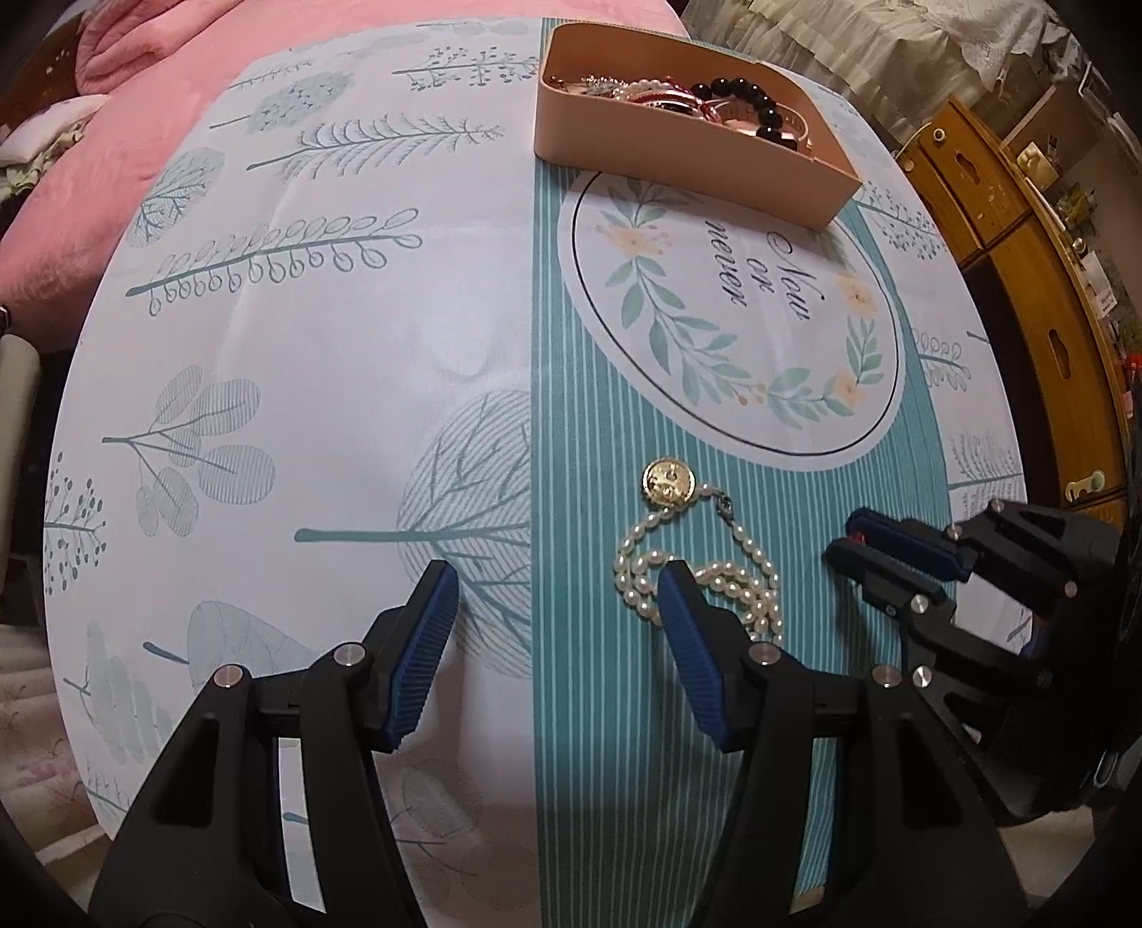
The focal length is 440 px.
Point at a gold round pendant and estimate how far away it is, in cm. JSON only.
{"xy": [670, 482], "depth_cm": 15.4}
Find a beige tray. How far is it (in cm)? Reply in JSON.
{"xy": [642, 154], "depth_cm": 18.2}
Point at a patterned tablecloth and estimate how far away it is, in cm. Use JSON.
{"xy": [320, 356], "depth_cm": 15.4}
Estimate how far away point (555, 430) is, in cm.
15.7
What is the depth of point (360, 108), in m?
0.199
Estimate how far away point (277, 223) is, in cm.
16.9
